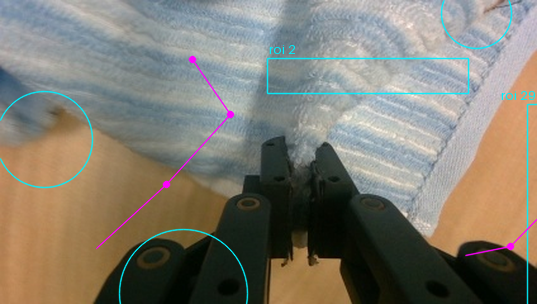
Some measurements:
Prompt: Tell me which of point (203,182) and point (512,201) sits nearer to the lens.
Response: point (203,182)

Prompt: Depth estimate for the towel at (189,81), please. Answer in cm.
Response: 9.5

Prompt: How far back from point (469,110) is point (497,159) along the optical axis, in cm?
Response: 2.4

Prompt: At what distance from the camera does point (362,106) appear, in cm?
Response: 10.0

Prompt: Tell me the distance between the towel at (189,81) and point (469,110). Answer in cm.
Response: 10.5

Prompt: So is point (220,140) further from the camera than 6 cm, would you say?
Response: Yes.

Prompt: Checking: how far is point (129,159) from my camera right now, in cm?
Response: 11.4

